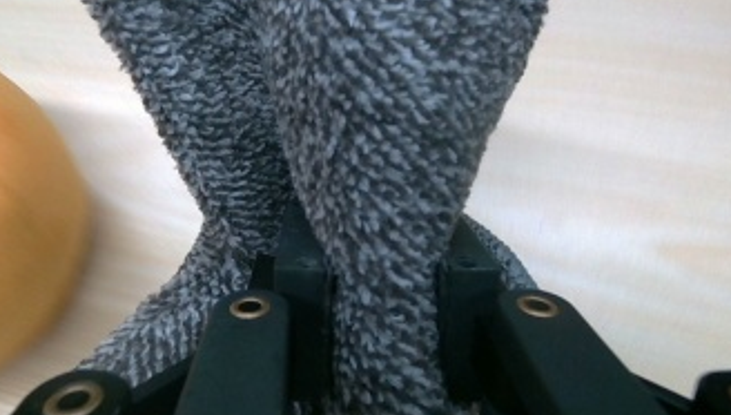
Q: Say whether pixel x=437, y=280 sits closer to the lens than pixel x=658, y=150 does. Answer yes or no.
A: Yes
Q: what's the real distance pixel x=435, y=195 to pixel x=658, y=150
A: 17.3 centimeters
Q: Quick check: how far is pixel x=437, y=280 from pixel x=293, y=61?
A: 4.0 centimeters
